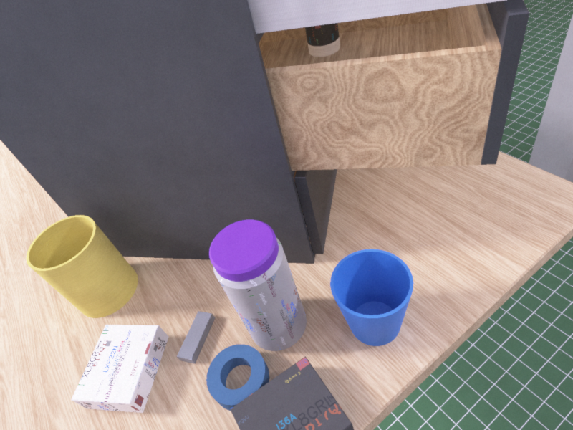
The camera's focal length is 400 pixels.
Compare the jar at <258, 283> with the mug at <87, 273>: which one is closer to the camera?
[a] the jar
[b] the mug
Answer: [a]
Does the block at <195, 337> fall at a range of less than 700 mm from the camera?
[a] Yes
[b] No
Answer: [a]
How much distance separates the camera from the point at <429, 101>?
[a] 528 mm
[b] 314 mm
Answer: [b]
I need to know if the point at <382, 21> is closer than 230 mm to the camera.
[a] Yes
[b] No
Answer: [b]
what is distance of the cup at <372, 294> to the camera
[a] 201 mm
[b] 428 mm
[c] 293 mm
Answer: [b]
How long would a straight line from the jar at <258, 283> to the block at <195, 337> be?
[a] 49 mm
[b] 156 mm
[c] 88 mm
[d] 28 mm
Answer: [b]
